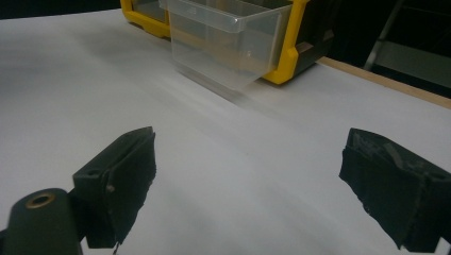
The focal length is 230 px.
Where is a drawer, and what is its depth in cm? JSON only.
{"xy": [223, 36], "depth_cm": 23.5}
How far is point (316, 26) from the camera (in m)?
0.320
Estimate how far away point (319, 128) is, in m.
0.258
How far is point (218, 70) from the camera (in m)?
0.265
